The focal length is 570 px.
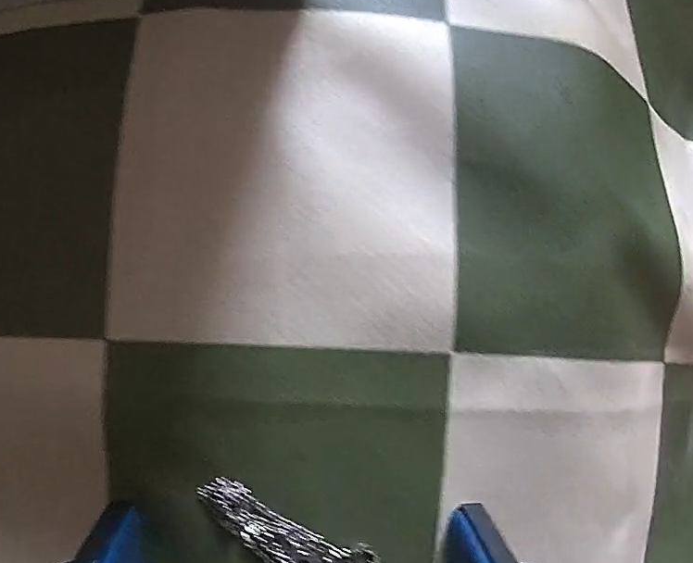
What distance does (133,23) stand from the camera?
0.12m

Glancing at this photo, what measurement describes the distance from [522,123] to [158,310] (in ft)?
0.31

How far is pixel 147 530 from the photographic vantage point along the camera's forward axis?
0.11m

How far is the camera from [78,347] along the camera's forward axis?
113 mm

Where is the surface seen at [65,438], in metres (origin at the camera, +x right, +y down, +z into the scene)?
(-0.062, 0.033, 0.111)

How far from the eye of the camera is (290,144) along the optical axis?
0.403ft

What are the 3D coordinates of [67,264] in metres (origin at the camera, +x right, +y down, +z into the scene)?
(-0.061, -0.005, 0.115)

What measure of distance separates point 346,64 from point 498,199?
0.05 m

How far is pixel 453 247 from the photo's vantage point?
0.12 metres

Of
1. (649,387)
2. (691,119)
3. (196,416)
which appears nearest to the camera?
(196,416)

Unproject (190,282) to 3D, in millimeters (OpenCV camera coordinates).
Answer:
(-33, 0, 117)

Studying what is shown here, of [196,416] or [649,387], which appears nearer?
[196,416]

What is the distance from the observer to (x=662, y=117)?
16.1cm

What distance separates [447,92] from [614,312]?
0.07 m

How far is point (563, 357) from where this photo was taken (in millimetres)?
124

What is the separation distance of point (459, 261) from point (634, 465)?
72 mm

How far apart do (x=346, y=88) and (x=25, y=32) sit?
8.4 cm

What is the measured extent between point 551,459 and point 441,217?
0.199 ft

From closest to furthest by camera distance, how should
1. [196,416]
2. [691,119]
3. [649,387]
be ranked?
[196,416], [649,387], [691,119]

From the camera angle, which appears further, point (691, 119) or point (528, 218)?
point (691, 119)

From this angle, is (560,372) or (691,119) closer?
(560,372)

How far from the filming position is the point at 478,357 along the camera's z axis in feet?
0.40

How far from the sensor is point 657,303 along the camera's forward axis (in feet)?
0.45
